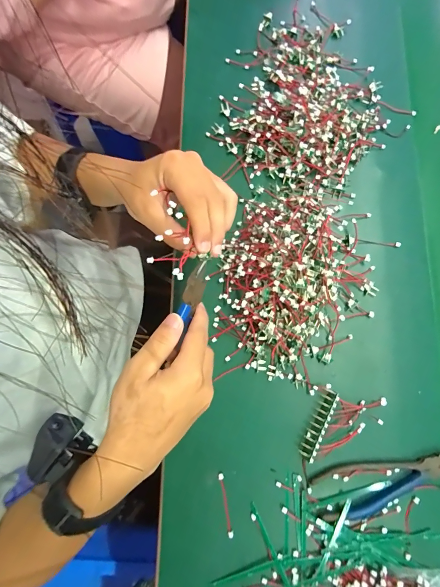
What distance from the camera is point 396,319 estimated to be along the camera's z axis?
34.9 cm

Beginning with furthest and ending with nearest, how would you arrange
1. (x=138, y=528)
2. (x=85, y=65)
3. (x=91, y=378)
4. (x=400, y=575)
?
(x=138, y=528) → (x=85, y=65) → (x=91, y=378) → (x=400, y=575)

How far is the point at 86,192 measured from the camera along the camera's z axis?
0.346 metres

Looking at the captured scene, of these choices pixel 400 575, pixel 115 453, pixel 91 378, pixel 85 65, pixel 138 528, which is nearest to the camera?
pixel 115 453

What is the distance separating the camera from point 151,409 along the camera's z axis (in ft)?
0.760

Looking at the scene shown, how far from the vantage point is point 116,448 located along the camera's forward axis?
22.9 centimetres

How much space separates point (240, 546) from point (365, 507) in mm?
129

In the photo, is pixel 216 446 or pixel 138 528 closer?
pixel 216 446

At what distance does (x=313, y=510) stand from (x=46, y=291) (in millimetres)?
392

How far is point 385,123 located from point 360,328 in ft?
0.860

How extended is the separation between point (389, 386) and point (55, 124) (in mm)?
799

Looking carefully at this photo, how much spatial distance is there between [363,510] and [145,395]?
0.826ft

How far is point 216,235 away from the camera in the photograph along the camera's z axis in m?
0.280

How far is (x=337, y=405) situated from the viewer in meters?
0.324

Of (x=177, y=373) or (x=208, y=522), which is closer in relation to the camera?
(x=177, y=373)

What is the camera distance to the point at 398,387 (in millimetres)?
332

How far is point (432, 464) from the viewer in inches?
12.15

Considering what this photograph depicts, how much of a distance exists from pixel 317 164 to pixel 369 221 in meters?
0.093

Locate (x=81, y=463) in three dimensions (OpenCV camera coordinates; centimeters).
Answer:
(-11.9, 14.5, 26.1)

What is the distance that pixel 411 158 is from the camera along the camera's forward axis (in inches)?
16.01

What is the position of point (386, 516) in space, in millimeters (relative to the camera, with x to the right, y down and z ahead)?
(164, 220, 304)

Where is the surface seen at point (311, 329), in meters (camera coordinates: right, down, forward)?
(0.096, 0.038, 0.328)

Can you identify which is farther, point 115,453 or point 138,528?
point 138,528
